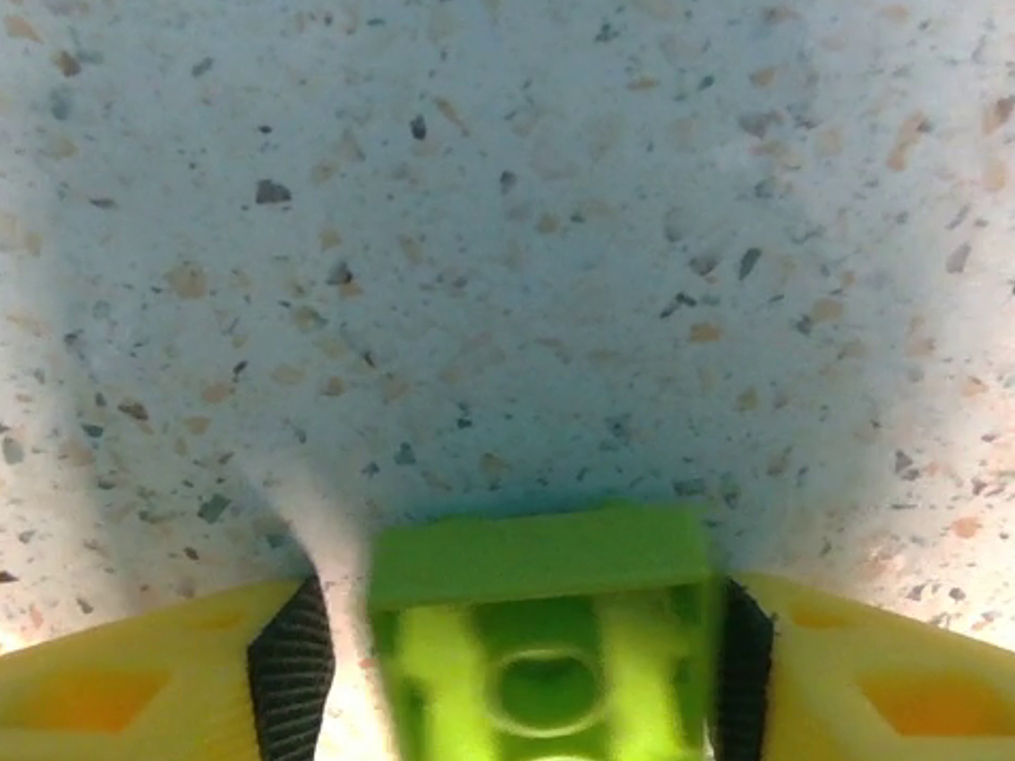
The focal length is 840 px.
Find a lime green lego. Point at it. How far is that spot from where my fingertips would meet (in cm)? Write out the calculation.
Where the fingertips would meet: pixel (513, 612), depth ≈ 9.3 cm
Lime green lego: pixel (548, 640), depth ≈ 7.6 cm
Forward = object depth - fingertip depth = 7.6 - 9.3 = -1.7 cm
Right of the fingertips ≈ 0.3 cm
Down from the fingertips ≈ -0.4 cm
Distance = √(forward² + right² + down²) = √((-1.7)² + 0.3² + (-0.4)²) = 1.8 cm
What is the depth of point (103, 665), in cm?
7.0
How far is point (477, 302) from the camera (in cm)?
7.5
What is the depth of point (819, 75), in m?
0.07
